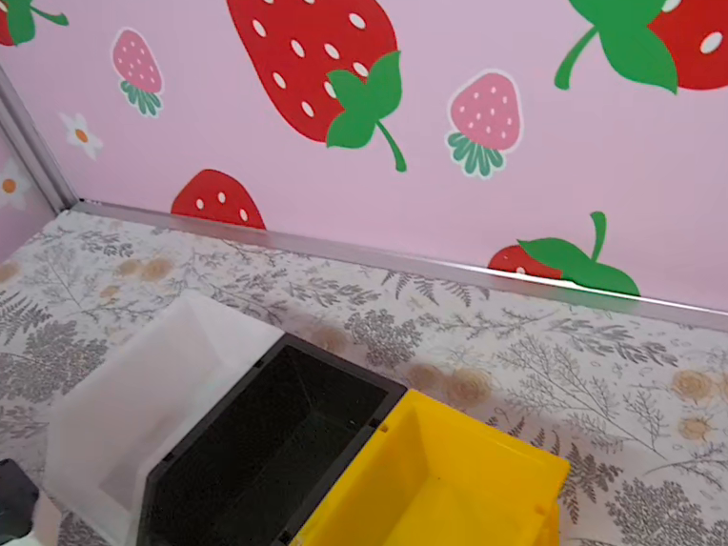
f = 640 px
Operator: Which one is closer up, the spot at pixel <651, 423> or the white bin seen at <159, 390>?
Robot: the spot at pixel <651, 423>
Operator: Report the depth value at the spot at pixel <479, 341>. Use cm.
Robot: 56.3 centimetres
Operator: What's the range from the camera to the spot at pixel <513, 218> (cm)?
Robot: 60.5 centimetres
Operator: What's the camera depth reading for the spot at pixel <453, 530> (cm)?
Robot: 43.5 centimetres
